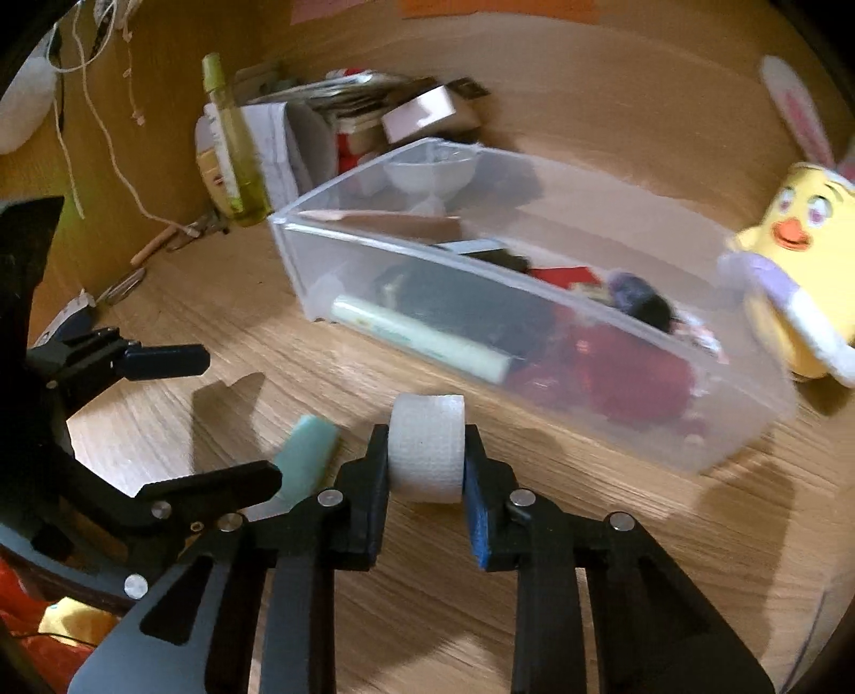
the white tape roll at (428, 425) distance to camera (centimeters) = 10.5
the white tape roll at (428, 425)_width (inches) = 1.0
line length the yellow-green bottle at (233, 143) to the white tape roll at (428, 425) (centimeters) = 35.1
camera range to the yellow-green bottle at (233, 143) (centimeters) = 25.4
